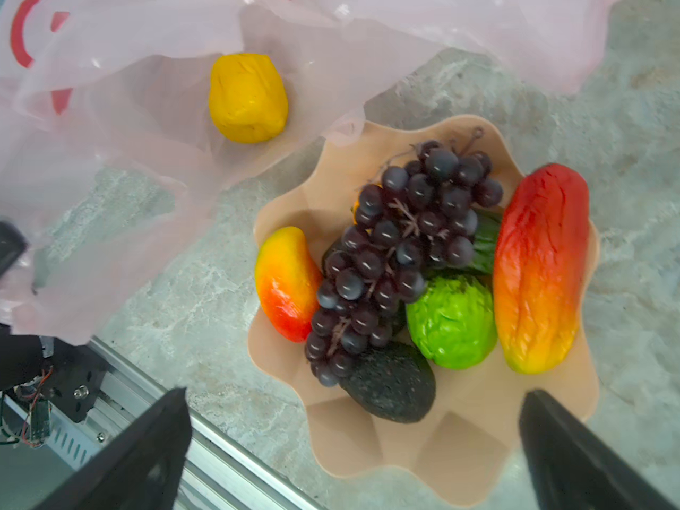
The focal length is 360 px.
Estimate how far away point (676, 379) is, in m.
0.257
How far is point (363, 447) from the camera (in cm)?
26.7
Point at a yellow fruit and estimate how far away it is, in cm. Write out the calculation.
Location: (247, 87)
Endpoints: (209, 98), (286, 98)
Span in pixels = 286 − 209 = 77 px
True span ≈ 6.5 cm
Depth = focal length × true span / span in pixels = 360 × 6.5 / 77 = 30.4 cm
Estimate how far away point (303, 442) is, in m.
0.332
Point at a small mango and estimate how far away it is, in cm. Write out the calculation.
Location: (289, 277)
Endpoints: (268, 237), (309, 333)
Span in pixels = √((309 − 268)² + (333 − 237)²) = 104 px
True span ≈ 7.3 cm
Depth = focal length × true span / span in pixels = 360 × 7.3 / 104 = 25.3 cm
